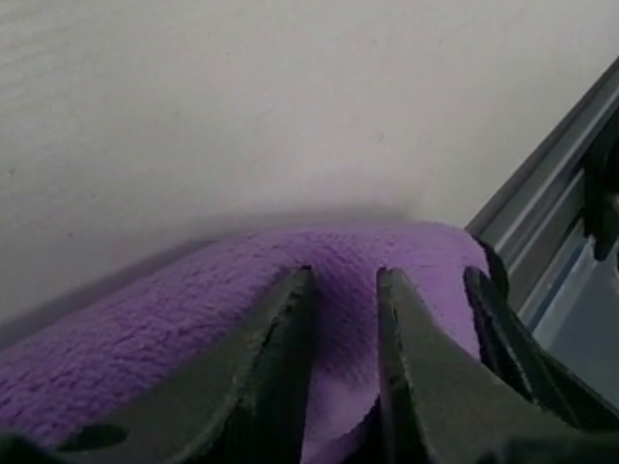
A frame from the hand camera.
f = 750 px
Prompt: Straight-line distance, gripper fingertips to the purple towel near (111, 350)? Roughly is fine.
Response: Distance from the claw tips to the purple towel is estimated at 0.05 m.

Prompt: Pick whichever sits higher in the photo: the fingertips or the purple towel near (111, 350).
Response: In the photo, the fingertips appear higher than the purple towel near (111, 350).

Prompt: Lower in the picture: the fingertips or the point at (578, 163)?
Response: The fingertips are lower in the picture.

